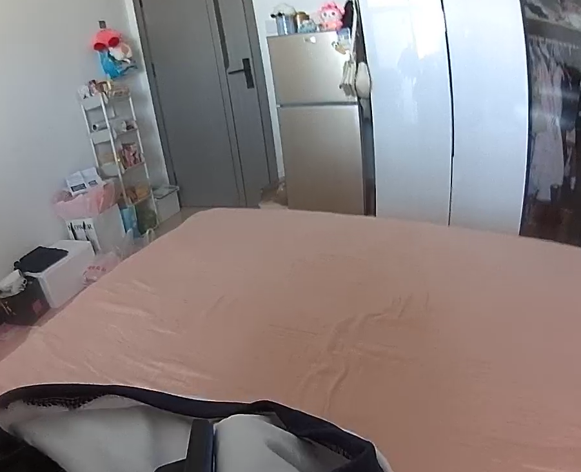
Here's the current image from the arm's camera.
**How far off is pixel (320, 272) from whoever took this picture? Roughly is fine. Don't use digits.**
ninety-six centimetres

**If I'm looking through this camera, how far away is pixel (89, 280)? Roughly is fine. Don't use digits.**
one hundred eighty-eight centimetres

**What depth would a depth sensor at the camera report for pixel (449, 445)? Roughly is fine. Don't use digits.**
forty-seven centimetres

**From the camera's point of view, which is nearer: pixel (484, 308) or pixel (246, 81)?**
pixel (484, 308)

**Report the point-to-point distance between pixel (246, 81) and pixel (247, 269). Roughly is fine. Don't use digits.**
one hundred eighty-eight centimetres

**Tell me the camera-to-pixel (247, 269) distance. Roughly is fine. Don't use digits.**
ninety-nine centimetres

